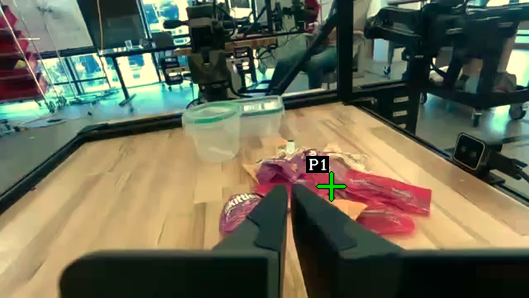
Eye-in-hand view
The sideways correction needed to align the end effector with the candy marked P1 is 68mm right.
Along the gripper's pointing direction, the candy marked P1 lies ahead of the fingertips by 195mm.
